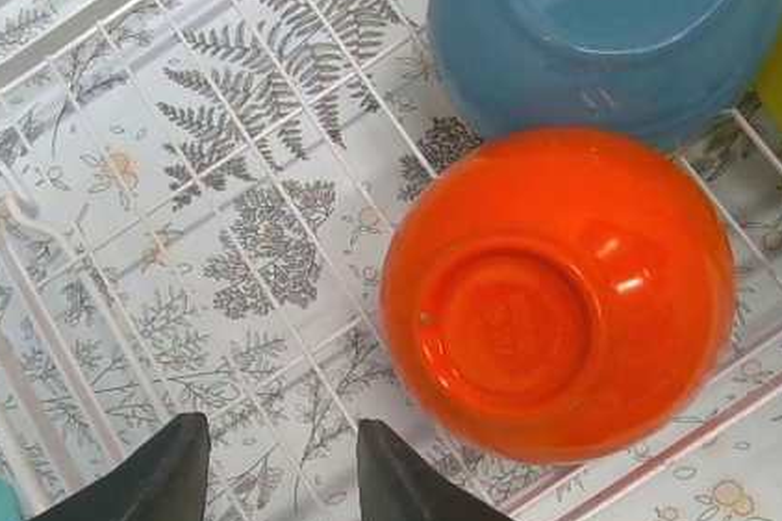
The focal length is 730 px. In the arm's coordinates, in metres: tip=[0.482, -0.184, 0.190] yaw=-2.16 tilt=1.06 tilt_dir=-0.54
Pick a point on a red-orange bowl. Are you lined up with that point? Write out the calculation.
Red-orange bowl: at (553, 293)
Where the gripper would land if it went straight down: (322, 458)
Error right in the image ≈ 0.067 m
Error up in the image ≈ 0.040 m
Image right, in the arm's axes = (cos(yaw), sin(yaw)) = (cos(-2.16), sin(-2.16)) = (-0.556, -0.831)
Image up, in the arm's axes = (-sin(yaw), cos(yaw)) = (0.831, -0.556)
Move = error right * image right + error up * image up = 0.067 * (-0.556, -0.831) + 0.040 * (0.831, -0.556) = (-0.004, -0.078) m
New position = tip + move = (0.482, -0.184) + (-0.004, -0.078) = (0.478, -0.262) m
Length of the move = sqrt((-0.004)^2 + (-0.078)^2) = 0.078 m
Lined up (within 0.02 m)? 0.078 >= 0.02, so no
